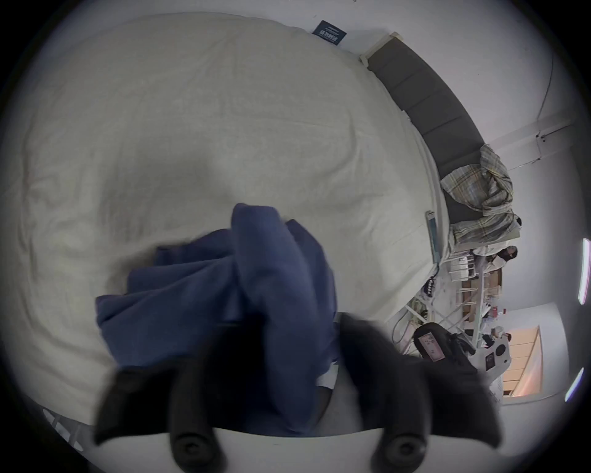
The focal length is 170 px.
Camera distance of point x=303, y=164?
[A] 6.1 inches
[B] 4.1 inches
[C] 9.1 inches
C
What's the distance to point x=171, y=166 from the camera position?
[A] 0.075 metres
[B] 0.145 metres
B
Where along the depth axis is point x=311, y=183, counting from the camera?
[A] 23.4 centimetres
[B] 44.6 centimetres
A
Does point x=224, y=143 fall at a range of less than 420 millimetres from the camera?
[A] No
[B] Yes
B
